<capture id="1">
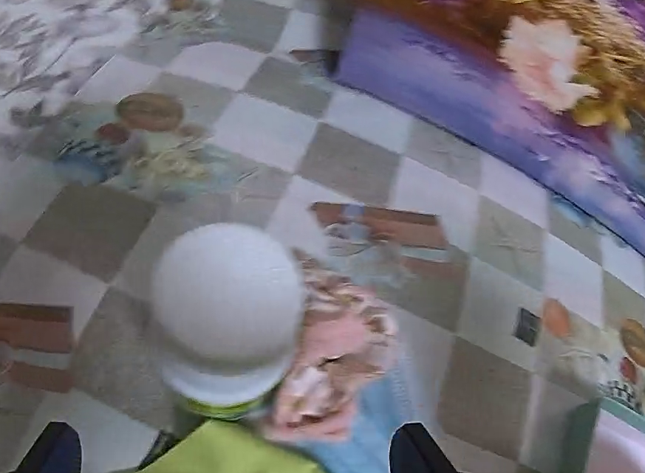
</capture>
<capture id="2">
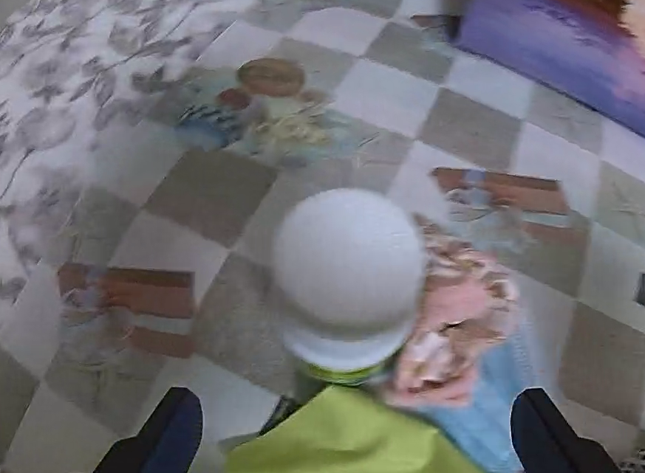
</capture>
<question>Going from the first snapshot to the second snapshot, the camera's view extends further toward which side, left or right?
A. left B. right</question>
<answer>A</answer>
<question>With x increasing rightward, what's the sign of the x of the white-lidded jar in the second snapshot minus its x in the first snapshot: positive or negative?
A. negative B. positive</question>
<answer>B</answer>
